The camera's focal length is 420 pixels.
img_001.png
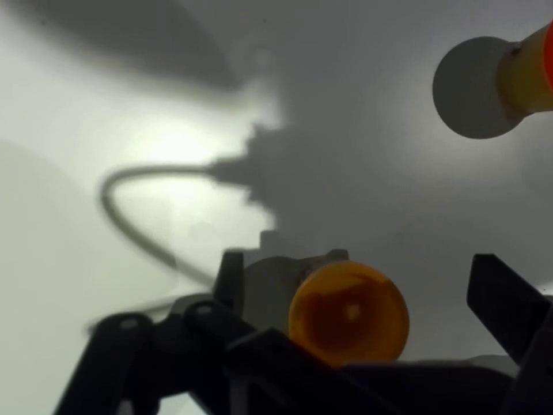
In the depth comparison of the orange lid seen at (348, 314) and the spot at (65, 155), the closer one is the orange lid seen at (348, 314).
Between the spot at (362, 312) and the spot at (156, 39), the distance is 0.166 m.
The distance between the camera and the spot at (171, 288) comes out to 0.228 m.
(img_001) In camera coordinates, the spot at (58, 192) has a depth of 0.220 m.
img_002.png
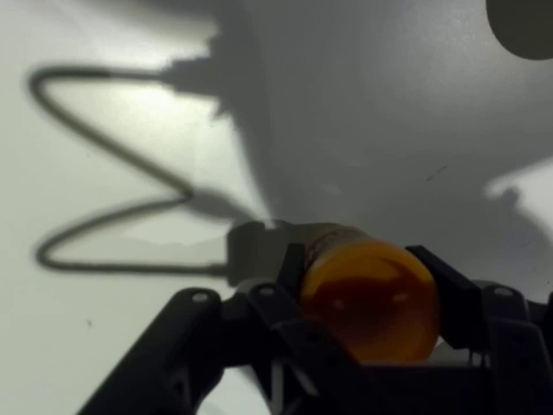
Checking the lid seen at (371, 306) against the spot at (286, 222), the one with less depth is the lid seen at (371, 306).
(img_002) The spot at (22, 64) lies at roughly 0.172 m from the camera.
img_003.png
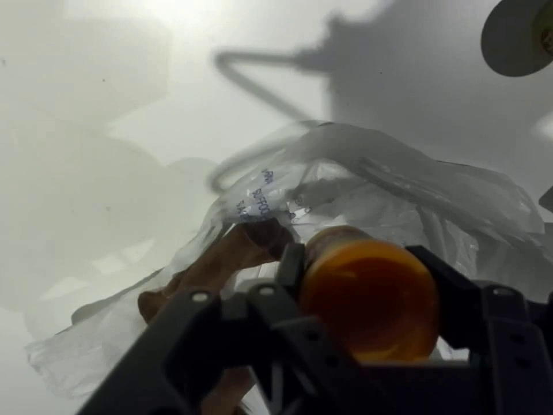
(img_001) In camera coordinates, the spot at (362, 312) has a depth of 0.179 m.
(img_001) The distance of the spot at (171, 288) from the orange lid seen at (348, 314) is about 0.100 m.
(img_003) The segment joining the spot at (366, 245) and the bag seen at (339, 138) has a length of 0.122 m.
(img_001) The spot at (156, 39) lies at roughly 0.215 m from the camera.
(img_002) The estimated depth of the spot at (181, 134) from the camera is 0.184 m.
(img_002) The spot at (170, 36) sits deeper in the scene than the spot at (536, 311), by 0.056 m.
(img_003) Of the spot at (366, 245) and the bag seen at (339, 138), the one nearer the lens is the spot at (366, 245).
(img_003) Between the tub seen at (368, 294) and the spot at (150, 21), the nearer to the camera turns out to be the tub seen at (368, 294).
